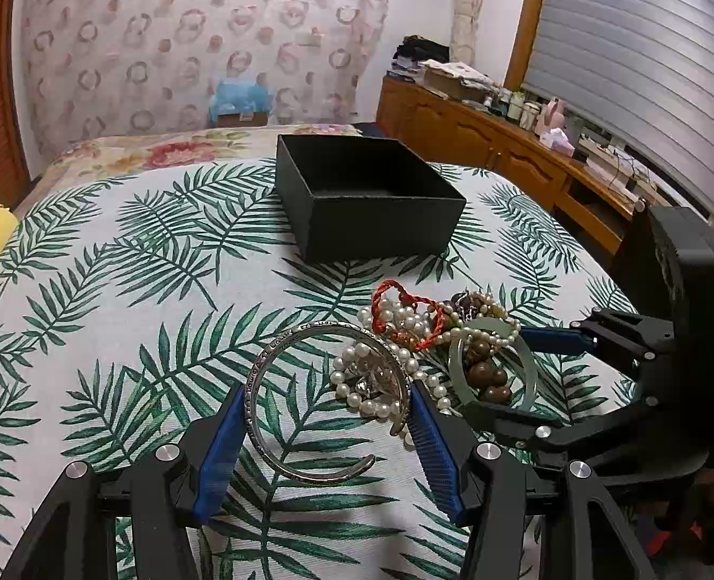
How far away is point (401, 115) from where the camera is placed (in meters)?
1.957

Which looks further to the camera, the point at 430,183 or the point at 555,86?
the point at 555,86

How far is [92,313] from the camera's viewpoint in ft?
0.544

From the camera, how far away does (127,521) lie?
0.093m

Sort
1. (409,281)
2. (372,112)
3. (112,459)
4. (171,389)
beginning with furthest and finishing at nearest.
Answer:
1. (372,112)
2. (409,281)
3. (171,389)
4. (112,459)

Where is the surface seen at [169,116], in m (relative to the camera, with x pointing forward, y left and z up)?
(1.590, 1.127, 1.094)

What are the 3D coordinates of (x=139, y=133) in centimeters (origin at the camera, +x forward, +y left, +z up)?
(155.2, 132.2, 100.2)

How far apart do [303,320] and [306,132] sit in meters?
1.301

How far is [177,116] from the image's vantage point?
5.304 ft

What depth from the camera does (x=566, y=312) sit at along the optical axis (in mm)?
267

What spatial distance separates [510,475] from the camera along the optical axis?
66 millimetres

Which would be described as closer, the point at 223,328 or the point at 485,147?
the point at 223,328

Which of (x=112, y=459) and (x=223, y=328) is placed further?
(x=223, y=328)

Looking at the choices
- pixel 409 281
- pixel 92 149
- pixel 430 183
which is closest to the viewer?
pixel 409 281

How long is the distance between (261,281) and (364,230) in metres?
0.080

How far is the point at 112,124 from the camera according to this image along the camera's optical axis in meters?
1.419

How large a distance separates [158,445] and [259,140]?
1271 mm

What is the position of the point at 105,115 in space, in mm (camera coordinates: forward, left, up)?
(1351, 1491, 1100)

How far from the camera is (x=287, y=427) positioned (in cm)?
15.0

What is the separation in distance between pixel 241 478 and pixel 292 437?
33mm

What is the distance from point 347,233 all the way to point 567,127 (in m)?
1.729

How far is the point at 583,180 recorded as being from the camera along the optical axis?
1026mm

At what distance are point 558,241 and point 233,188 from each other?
0.397m
